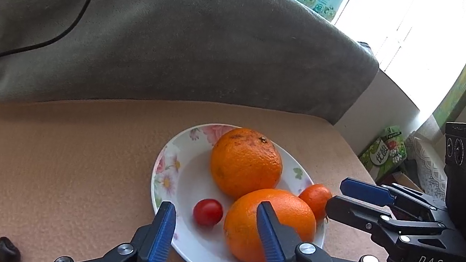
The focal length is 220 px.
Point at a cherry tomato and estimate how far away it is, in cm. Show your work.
Position in the image: (208, 212)
Endpoints: (208, 198), (208, 228)
Apparent size = 228 - 198 = 30 px
Actual size ≈ 2.5 cm
Depth = focal length × actual size / apparent size = 220 × 2.5 / 30 = 18.3 cm
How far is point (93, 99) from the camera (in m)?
0.223
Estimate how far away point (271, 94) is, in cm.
32.9
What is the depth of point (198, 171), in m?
0.219
